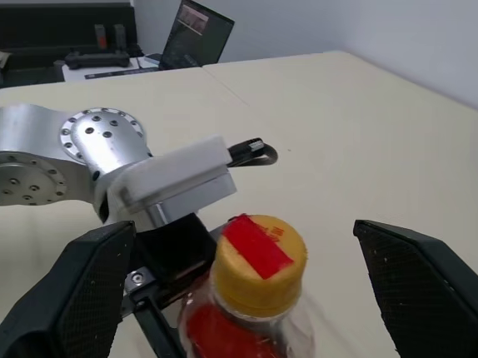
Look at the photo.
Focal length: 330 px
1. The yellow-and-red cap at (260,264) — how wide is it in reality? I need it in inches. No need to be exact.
1 inch
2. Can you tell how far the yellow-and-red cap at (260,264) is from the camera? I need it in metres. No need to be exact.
0.10 metres
